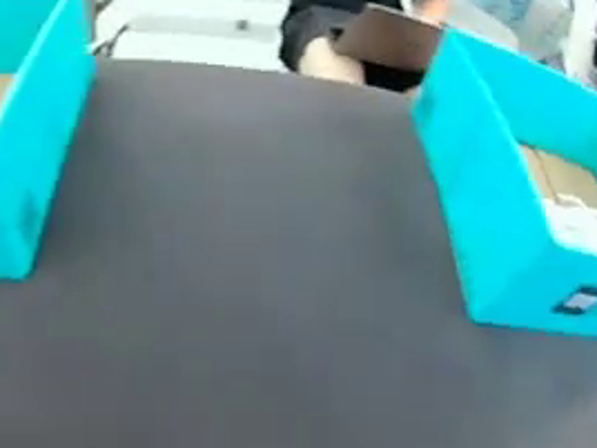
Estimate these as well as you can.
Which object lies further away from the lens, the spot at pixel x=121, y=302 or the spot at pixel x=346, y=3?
the spot at pixel x=346, y=3
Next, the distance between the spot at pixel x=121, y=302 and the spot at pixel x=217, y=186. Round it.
15 centimetres
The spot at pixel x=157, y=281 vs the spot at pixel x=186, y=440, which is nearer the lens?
the spot at pixel x=186, y=440
